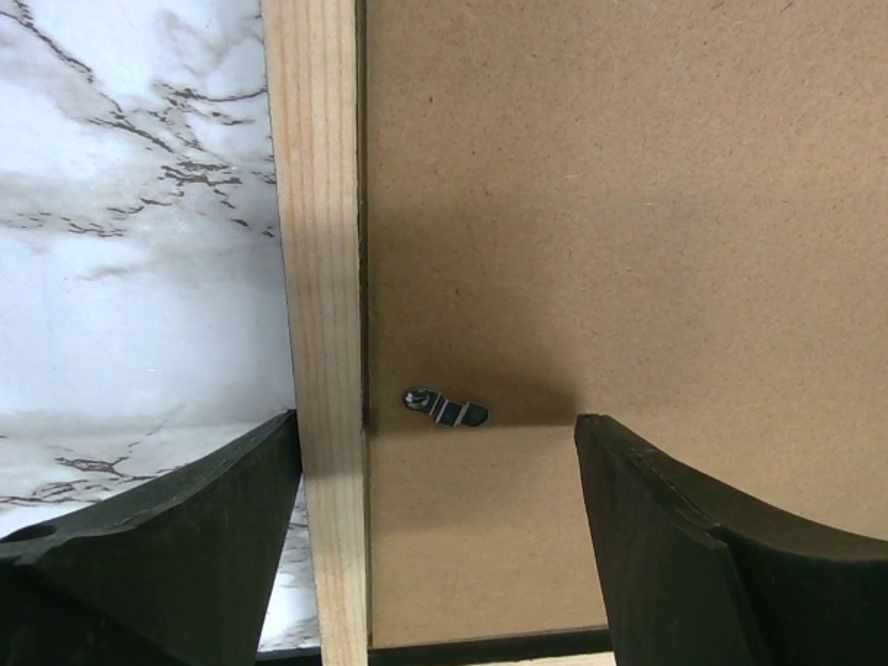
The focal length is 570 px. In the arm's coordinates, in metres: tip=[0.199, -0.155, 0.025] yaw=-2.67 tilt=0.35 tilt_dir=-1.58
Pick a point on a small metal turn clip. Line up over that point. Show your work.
Small metal turn clip: at (425, 400)
Where the gripper would land: (441, 411)
Gap right in the image ≈ -0.004 m
Gap up in the image ≈ 0.005 m
Image right, in the arm's axes = (cos(yaw), sin(yaw)) = (cos(-2.67), sin(-2.67)) = (-0.891, -0.454)
Image up, in the arm's axes = (-sin(yaw), cos(yaw)) = (0.454, -0.891)
Move = gap right * image right + gap up * image up = -0.004 * (-0.891, -0.454) + 0.005 * (0.454, -0.891) = (0.006, -0.003) m
Goal = tip + move = (0.199, -0.155) + (0.006, -0.003) = (0.205, -0.158) m
Distance to move = sqrt(0.006^2 + (-0.003)^2) = 0.007 m
Lined up before the move (within 0.02 m)? 0.007 < 0.02, so yes
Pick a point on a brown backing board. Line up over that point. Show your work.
Brown backing board: at (649, 212)
Where the gripper would land: (441, 411)
Gap right in the image ≈ 0.052 m
Gap up in the image ≈ 0.051 m
Image right, in the arm's axes = (cos(yaw), sin(yaw)) = (cos(-2.67), sin(-2.67)) = (-0.891, -0.454)
Image up, in the arm's axes = (-sin(yaw), cos(yaw)) = (0.454, -0.891)
Move = gap right * image right + gap up * image up = 0.052 * (-0.891, -0.454) + 0.051 * (0.454, -0.891) = (-0.023, -0.069) m
Goal = tip + move = (0.199, -0.155) + (-0.023, -0.069) = (0.176, -0.224) m
Distance to move = sqrt((-0.023)^2 + (-0.069)^2) = 0.073 m
Lined up before the move (within 0.02 m)? 0.073 >= 0.02, so no
